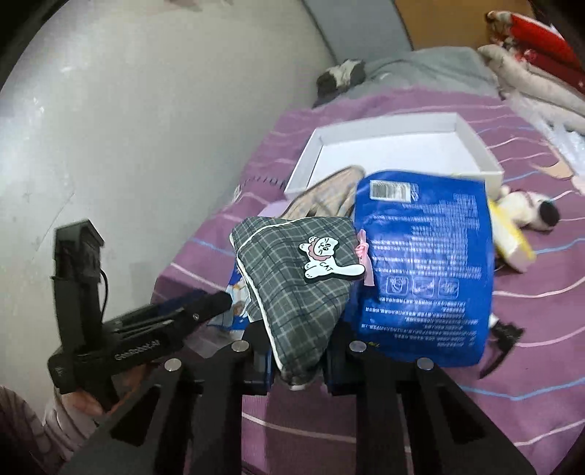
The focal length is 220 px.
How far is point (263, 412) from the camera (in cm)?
12.4
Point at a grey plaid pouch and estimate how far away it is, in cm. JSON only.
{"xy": [300, 289], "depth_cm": 9.2}
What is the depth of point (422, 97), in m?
0.34
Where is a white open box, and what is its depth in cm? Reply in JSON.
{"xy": [388, 146], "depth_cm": 32.8}
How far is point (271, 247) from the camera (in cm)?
10.7
